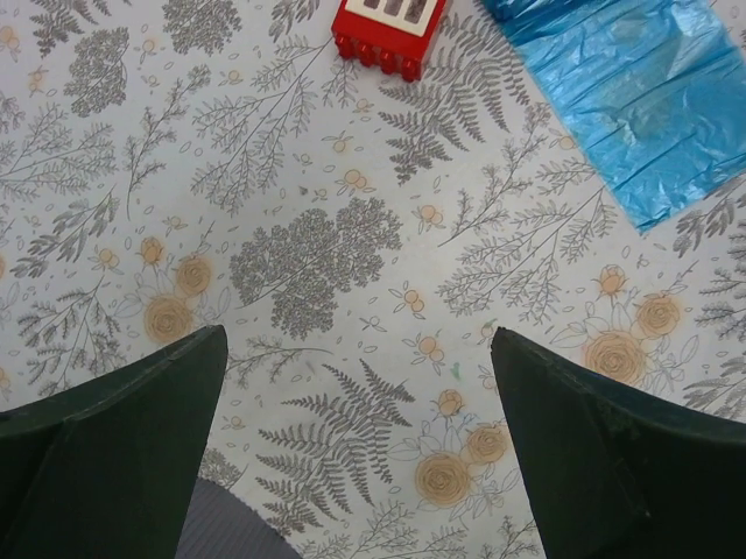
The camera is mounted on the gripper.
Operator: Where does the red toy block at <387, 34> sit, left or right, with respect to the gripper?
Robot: right
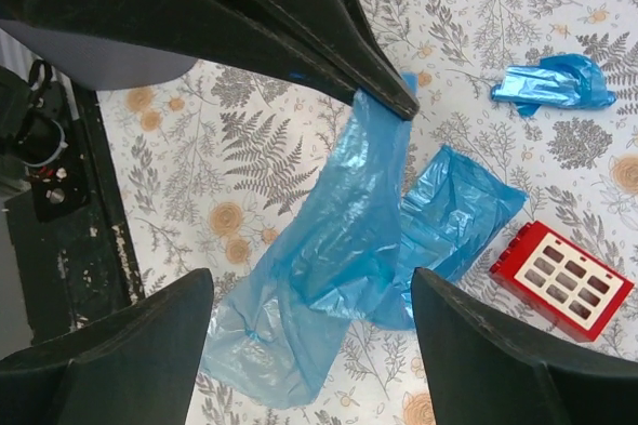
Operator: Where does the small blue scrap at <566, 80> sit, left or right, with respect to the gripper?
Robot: right
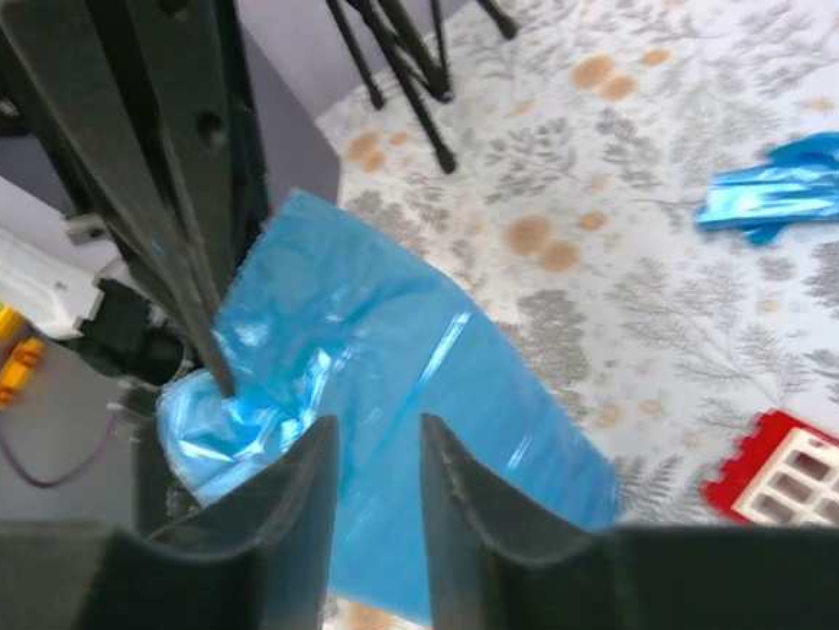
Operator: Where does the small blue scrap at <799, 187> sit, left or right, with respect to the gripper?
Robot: right
